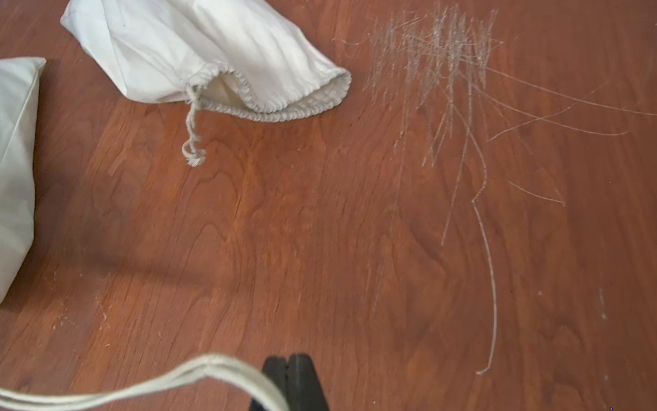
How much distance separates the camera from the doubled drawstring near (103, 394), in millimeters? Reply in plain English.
243 mm from the camera.
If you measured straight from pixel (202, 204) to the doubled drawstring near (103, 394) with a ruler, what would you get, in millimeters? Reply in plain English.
The distance is about 140 mm.
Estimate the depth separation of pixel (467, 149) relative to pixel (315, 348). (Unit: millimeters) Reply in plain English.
Approximately 61 mm.
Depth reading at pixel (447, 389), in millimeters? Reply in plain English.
Roughly 257 mm from the viewpoint.
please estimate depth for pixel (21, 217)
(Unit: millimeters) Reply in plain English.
Its depth is about 270 mm.
